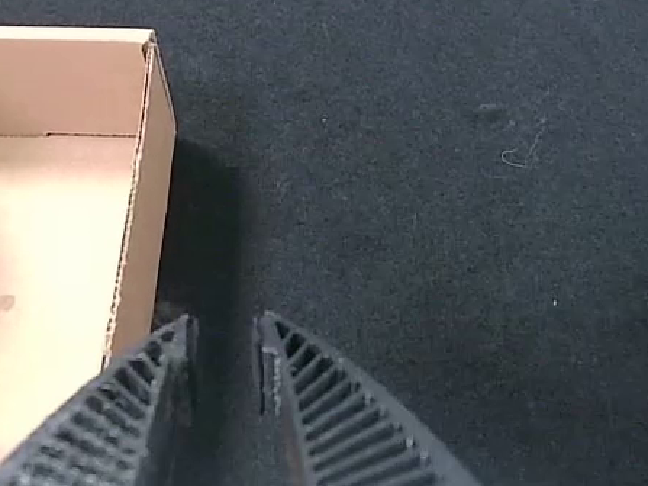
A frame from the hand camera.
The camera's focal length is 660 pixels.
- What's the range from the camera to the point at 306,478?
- 9.2 cm
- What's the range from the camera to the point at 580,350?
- 22.1 cm
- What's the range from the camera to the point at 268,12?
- 28.5 cm
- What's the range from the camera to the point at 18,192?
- 24.0 cm
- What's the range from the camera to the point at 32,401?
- 20.6 cm
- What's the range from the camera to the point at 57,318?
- 21.9 cm
